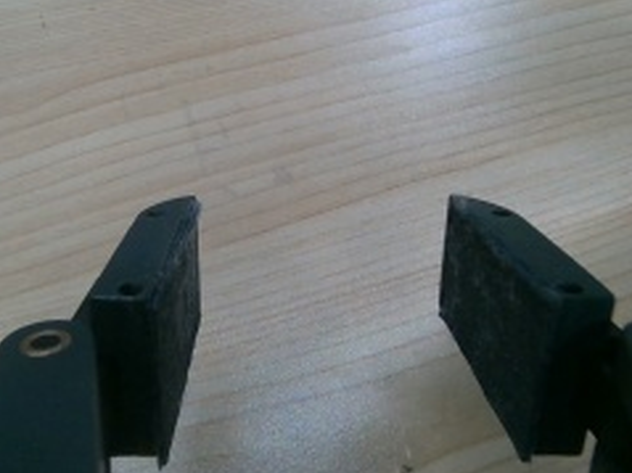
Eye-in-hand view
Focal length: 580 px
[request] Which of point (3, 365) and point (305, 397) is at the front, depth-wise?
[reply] point (3, 365)
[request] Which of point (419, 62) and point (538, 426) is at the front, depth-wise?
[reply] point (538, 426)
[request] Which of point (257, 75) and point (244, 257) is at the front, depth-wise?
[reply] point (244, 257)
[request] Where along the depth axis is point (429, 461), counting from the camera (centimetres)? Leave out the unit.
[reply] 12.4
